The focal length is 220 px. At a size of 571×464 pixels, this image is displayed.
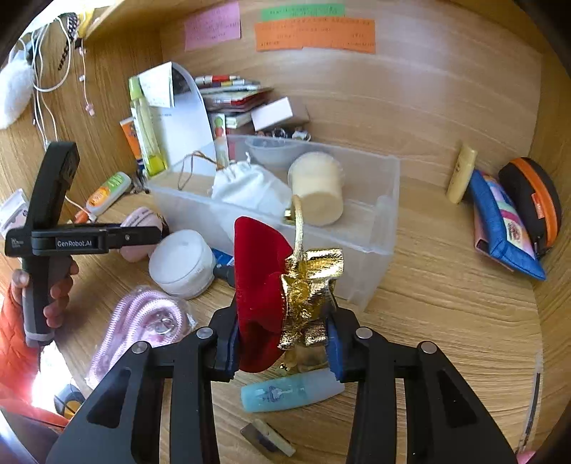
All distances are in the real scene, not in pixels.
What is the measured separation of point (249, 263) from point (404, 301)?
0.171 meters

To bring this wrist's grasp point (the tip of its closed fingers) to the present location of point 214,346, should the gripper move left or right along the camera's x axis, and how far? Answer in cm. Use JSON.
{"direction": "left", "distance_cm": 2.6}

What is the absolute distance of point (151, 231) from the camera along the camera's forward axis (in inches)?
7.47

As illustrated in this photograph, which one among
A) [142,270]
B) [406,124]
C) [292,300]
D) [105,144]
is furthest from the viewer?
[105,144]

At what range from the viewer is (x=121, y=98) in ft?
1.000

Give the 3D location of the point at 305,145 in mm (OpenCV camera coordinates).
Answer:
(30, -119, 268)

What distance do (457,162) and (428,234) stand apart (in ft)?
0.502

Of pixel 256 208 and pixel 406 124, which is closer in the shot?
pixel 256 208

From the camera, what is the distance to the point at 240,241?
78 millimetres

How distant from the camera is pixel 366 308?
0.179 metres

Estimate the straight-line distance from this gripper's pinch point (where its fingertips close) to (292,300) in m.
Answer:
0.048

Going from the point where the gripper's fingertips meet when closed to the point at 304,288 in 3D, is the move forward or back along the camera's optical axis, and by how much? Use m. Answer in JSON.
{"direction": "back", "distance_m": 0.044}

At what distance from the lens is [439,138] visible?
0.270 meters

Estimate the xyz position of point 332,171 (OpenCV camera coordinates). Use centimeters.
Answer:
(5.6, -7.2, 23.1)

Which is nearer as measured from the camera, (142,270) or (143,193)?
(142,270)

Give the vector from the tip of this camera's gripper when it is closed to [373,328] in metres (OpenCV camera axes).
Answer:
(0.077, 0.041, 0.035)

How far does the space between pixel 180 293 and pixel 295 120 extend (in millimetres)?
299

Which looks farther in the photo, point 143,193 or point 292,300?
point 143,193

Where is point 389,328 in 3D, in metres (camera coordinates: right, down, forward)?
(0.093, 0.079, 0.163)

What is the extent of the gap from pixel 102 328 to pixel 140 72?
1.658 feet

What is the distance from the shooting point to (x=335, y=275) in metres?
0.089

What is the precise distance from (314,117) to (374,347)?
1.251 ft

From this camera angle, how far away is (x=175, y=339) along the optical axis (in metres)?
0.143

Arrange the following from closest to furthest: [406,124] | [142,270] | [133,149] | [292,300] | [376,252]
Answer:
[292,300]
[376,252]
[142,270]
[406,124]
[133,149]

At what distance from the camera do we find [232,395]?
13.1 centimetres

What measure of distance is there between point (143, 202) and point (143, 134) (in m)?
0.132

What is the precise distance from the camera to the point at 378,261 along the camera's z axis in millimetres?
131
